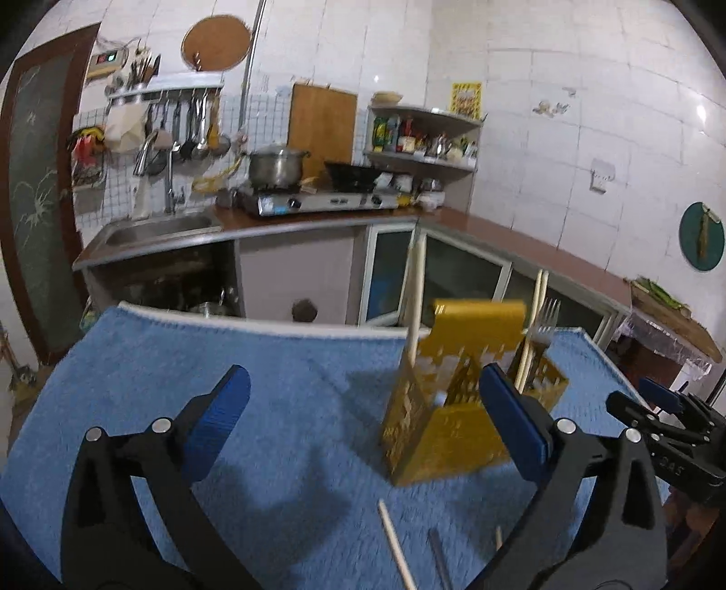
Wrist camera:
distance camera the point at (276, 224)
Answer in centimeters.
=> 97.3 cm
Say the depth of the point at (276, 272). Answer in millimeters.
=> 1103 mm
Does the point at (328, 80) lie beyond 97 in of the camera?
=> Nope
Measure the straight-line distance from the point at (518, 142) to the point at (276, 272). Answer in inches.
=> 61.5 in
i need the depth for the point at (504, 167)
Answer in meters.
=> 1.473 m
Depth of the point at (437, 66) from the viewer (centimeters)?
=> 159.2 cm
